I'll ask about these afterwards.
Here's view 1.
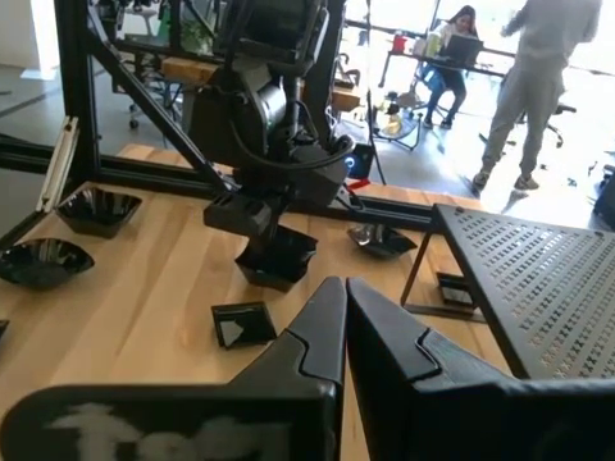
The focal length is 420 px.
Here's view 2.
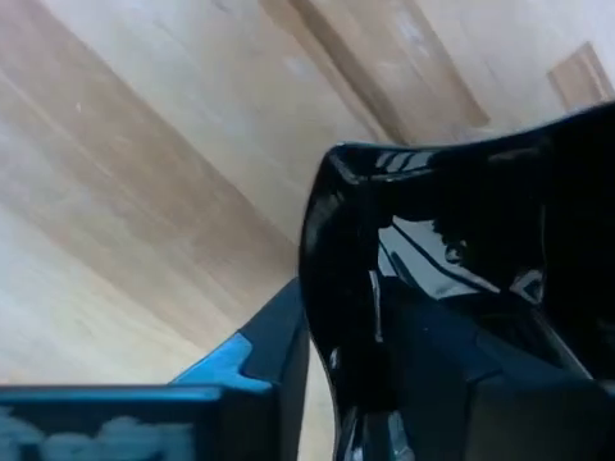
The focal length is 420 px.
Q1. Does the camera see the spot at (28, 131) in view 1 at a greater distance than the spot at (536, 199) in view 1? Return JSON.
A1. {"answer": false}

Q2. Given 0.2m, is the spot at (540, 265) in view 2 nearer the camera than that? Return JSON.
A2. {"answer": true}

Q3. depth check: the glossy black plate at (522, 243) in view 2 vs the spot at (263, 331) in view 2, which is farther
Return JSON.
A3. {"answer": "glossy black plate at (522, 243) in view 2"}

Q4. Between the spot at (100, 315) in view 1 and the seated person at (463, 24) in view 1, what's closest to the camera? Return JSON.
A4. {"answer": "spot at (100, 315) in view 1"}

